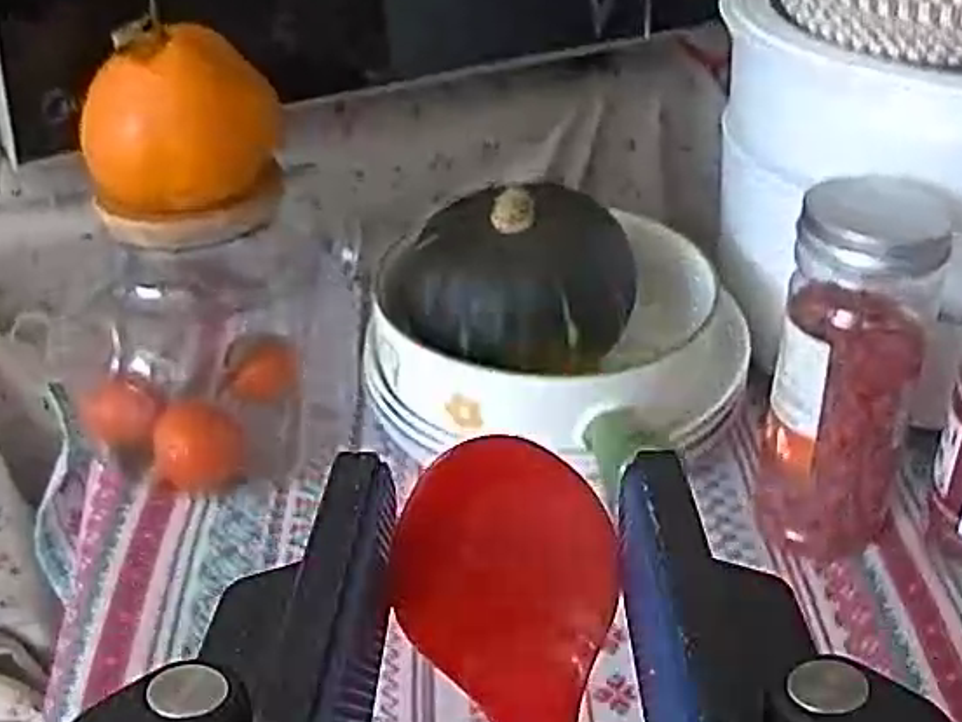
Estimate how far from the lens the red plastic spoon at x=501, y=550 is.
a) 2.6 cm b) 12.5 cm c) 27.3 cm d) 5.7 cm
b)
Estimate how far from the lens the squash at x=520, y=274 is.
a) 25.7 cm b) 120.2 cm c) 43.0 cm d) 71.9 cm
c)
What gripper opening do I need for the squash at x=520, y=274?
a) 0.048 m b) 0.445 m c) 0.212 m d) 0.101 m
d)
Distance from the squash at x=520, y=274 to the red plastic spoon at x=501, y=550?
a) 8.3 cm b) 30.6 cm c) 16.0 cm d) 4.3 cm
b)
